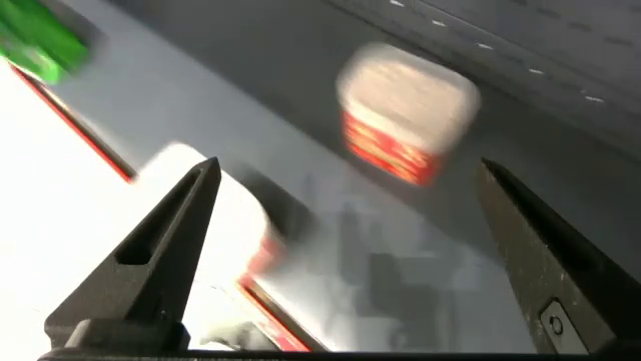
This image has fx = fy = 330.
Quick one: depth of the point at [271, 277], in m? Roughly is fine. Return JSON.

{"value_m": 0.28}

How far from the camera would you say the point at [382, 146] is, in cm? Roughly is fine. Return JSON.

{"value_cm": 26}

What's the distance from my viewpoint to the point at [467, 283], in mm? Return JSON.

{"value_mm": 245}

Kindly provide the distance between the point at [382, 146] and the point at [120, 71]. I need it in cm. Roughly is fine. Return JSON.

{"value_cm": 34}

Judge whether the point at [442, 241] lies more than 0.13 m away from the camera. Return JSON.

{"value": true}

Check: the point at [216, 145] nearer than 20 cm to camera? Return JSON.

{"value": false}

